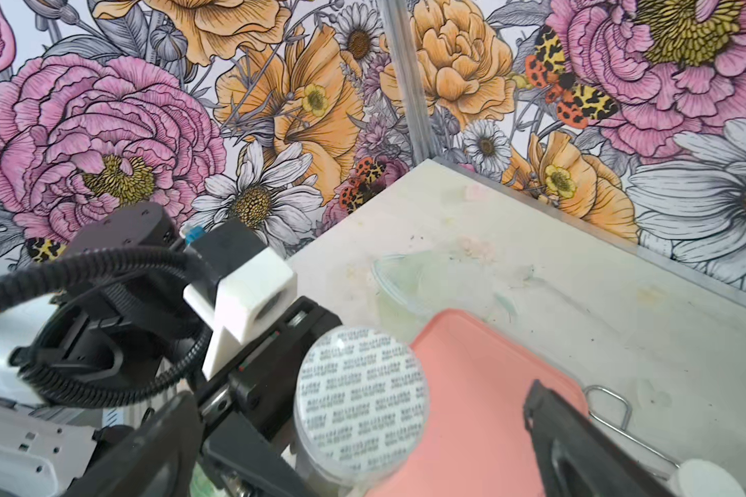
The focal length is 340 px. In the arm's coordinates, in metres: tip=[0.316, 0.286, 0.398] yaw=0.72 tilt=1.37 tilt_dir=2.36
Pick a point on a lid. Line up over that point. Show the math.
Lid: at (360, 397)
Where the gripper would land: (404, 459)
Offset right in the picture ≈ -0.013 m
Offset up in the picture ≈ 0.017 m
Picture right, in the arm's axes = (cos(yaw), sin(yaw)) = (cos(0.72), sin(0.72)) = (0.752, 0.659)
Picture up, in the arm's axes = (-sin(yaw), cos(yaw)) = (-0.659, 0.752)
Move = offset right × picture right + offset up × picture up = -0.013 × (0.752, 0.659) + 0.017 × (-0.659, 0.752) = (-0.021, 0.004) m
Target = tip + move = (0.316, 0.286) + (-0.021, 0.004) = (0.295, 0.290) m
Length of the move = √((-0.021)² + 0.004²) = 0.021 m
Lined up already (within 0.02 m)? 0.021 ≥ 0.02, so no
